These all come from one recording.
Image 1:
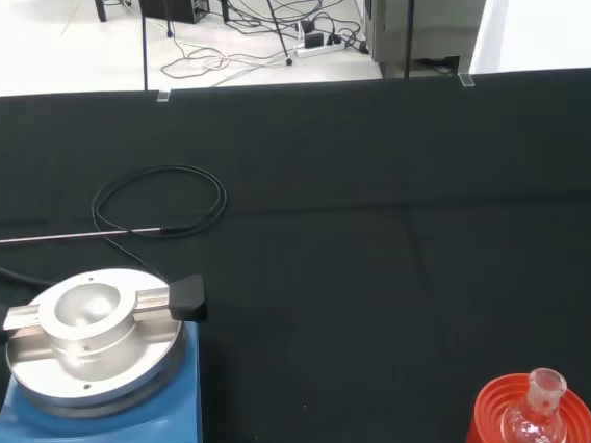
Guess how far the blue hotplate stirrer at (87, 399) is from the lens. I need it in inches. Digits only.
19.2
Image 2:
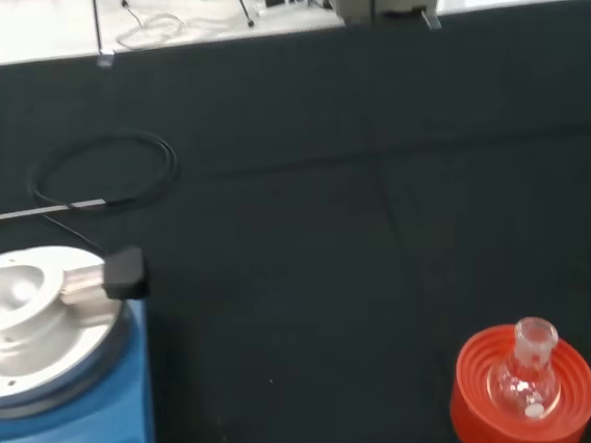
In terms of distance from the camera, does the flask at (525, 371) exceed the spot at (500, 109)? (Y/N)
N
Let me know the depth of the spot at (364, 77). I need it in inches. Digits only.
34.2
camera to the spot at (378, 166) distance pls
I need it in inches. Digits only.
28.3
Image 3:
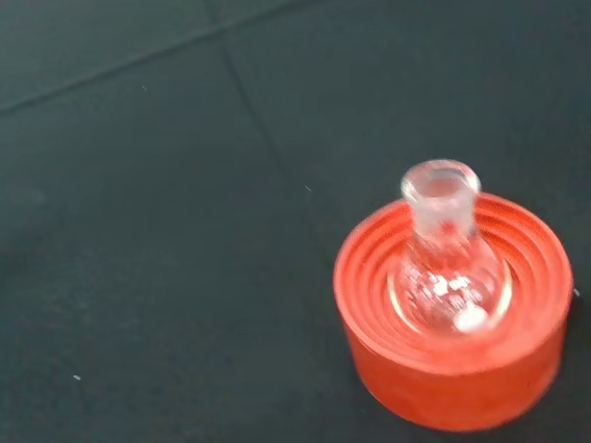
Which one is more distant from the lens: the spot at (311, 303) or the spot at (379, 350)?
spot at (311, 303)
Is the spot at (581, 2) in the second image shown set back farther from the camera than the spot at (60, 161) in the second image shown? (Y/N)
Y
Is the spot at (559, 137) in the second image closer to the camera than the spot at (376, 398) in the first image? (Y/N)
N
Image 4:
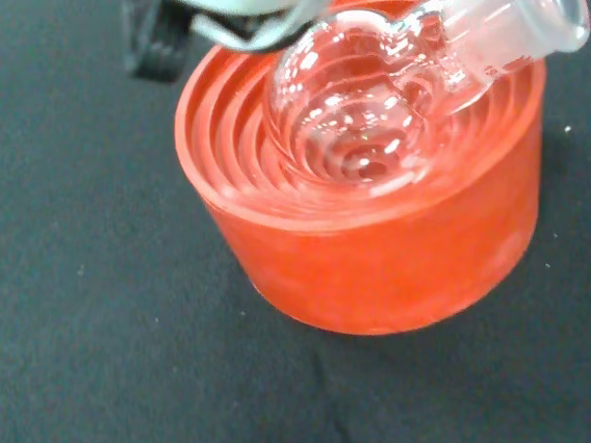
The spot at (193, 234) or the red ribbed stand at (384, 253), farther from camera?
spot at (193, 234)
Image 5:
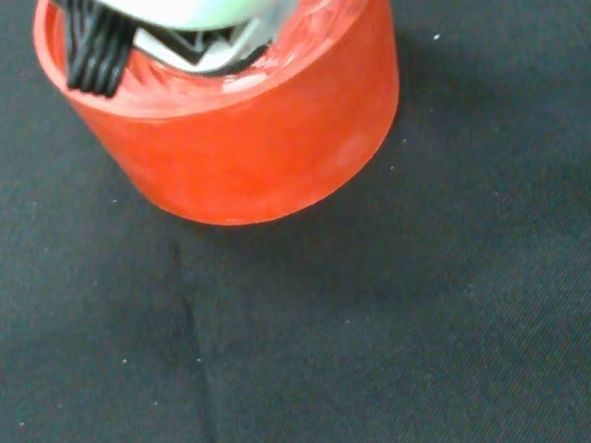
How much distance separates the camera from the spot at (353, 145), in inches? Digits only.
6.5
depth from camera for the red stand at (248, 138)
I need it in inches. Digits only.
5.7
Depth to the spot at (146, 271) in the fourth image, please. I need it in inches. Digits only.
8.0
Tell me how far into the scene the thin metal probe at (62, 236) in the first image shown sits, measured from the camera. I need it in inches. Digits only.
30.4
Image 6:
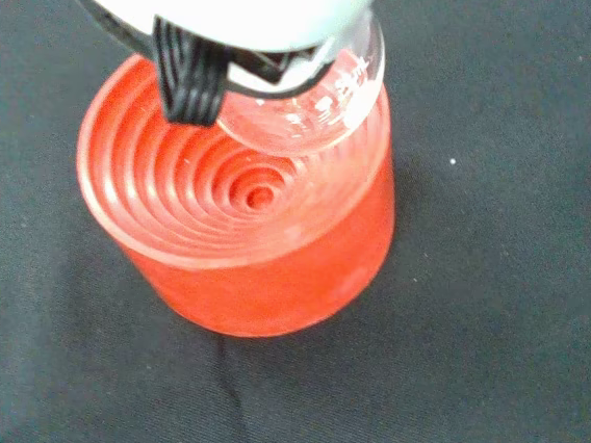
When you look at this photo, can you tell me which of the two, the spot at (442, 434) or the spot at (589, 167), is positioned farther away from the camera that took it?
spot at (589, 167)
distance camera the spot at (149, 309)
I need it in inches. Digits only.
8.3
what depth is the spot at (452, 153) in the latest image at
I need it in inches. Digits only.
8.8
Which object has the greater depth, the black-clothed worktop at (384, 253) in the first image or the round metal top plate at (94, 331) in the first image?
black-clothed worktop
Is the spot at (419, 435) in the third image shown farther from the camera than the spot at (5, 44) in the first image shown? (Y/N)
N
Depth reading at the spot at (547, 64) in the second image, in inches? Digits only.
33.6
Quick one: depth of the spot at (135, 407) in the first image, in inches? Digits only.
19.9
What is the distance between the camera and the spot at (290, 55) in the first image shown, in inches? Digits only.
114.0
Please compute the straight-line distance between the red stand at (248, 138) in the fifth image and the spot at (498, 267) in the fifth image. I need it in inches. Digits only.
2.6
